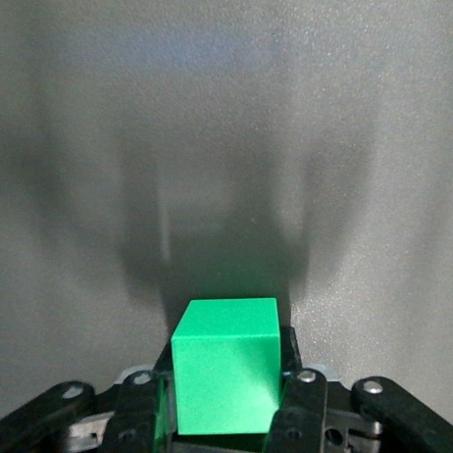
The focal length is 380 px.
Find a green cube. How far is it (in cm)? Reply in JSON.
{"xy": [226, 339], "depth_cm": 11.9}
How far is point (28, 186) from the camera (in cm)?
14.4
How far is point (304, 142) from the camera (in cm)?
13.8
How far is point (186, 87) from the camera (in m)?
0.13
